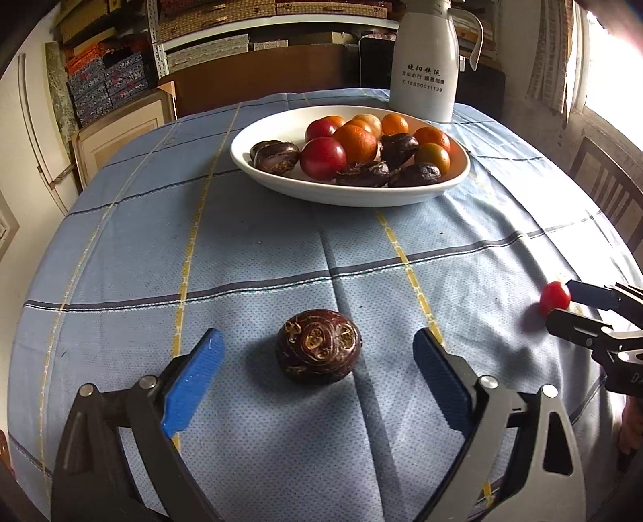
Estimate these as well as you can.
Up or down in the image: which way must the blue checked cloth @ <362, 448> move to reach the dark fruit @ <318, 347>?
Up.
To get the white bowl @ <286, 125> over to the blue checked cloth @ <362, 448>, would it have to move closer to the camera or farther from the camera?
Closer.
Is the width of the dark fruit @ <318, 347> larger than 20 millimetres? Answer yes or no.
Yes.
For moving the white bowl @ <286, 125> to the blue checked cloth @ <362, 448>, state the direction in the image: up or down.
Down.
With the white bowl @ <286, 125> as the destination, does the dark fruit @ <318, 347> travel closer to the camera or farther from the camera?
Farther.
